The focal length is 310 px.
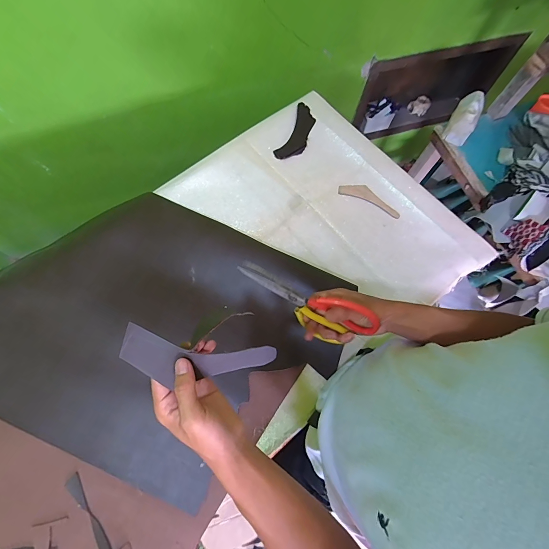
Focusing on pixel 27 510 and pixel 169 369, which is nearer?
pixel 169 369

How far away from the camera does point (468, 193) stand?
3.117 feet

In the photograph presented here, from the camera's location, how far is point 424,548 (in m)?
0.203

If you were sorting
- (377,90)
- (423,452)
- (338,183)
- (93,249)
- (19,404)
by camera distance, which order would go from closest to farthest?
1. (423,452)
2. (19,404)
3. (93,249)
4. (338,183)
5. (377,90)

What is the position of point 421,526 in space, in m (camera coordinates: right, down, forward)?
(0.099, 0.170, 0.212)

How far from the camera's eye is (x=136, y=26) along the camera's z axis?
824 mm

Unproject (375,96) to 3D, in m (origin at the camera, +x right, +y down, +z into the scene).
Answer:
(0.436, -0.766, 1.356)

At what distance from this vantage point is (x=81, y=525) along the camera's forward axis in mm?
500

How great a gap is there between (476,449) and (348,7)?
1.397 meters

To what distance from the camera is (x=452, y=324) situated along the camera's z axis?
17.28 inches

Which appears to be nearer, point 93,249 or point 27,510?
point 27,510

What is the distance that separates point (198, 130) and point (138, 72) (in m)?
0.252

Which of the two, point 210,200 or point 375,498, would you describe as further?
point 210,200

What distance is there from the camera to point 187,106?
3.416 feet

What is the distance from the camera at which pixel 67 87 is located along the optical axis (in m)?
0.884

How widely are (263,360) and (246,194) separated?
0.496 meters

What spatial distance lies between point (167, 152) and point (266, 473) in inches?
43.62

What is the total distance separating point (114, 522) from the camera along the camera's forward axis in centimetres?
50.6

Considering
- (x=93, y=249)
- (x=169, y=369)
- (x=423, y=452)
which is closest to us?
(x=423, y=452)

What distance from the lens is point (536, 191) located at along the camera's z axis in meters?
0.839

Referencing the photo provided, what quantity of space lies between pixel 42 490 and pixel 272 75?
3.911 feet

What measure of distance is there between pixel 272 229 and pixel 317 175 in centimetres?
18.5

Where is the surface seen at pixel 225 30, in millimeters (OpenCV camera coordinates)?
(-137, -688, 885)
